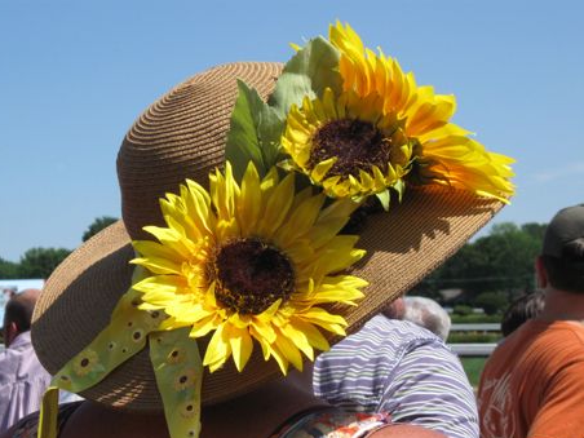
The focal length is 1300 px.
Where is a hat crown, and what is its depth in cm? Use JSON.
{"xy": [182, 138], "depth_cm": 103.4}
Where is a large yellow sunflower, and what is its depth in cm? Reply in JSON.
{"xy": [250, 268], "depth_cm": 100.4}
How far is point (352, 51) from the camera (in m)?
1.05
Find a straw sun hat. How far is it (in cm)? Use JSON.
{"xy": [327, 190], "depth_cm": 100.4}
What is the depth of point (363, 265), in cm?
101.1
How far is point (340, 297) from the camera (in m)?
0.97
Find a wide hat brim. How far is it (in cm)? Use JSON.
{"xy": [195, 156], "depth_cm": 103.0}
